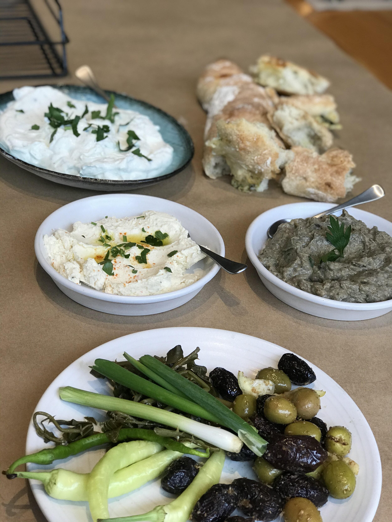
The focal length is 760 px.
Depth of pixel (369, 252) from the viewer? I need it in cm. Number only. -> 63.6
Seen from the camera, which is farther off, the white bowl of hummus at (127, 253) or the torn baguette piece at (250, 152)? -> torn baguette piece
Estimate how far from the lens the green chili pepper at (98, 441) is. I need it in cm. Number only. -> 48.3
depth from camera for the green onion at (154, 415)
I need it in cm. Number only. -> 48.8
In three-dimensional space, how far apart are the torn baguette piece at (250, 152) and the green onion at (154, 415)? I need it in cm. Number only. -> 33.8
